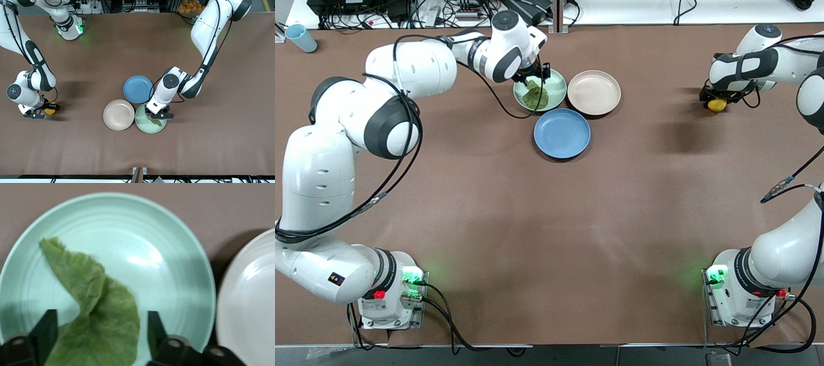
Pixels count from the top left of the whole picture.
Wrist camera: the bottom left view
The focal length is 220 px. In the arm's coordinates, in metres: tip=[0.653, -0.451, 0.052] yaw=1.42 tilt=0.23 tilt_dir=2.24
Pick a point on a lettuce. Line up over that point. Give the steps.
Lettuce: pixel (94, 320)
Going straight down, the gripper lands at: (98, 315)
Error right in the image ≈ -0.003 m
Error up in the image ≈ -0.005 m
Image right, in the arm's axes = (cos(yaw), sin(yaw)) = (cos(1.42), sin(1.42)) = (0.150, 0.989)
Image up, in the arm's axes = (-sin(yaw), cos(yaw)) = (-0.989, 0.150)
Move = error right · image right + error up · image up = -0.003 · (0.150, 0.989) + (-0.005) · (-0.989, 0.150) = (0.004, -0.004) m
Goal = tip + move = (0.653, -0.451) + (0.004, -0.004) = (0.657, -0.455) m
Distance to move = √(0.004² + (-0.004)²) = 0.006 m
Lined up before the move (within 0.02 m)? 0.006 < 0.02, so yes
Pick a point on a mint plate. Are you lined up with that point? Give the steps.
Mint plate: pixel (160, 246)
Going straight down, the gripper lands at: (98, 315)
Error right in the image ≈ 0.062 m
Error up in the image ≈ 0.062 m
Image right, in the arm's axes = (cos(yaw), sin(yaw)) = (cos(1.42), sin(1.42)) = (0.150, 0.989)
Image up, in the arm's axes = (-sin(yaw), cos(yaw)) = (-0.989, 0.150)
Move = error right · image right + error up · image up = 0.062 · (0.150, 0.989) + 0.062 · (-0.989, 0.150) = (-0.052, 0.071) m
Goal = tip + move = (0.653, -0.451) + (-0.052, 0.071) = (0.601, -0.380) m
Distance to move = √((-0.052)² + 0.071²) = 0.088 m
Lined up (within 0.02 m)? 0.088 ≥ 0.02, so no
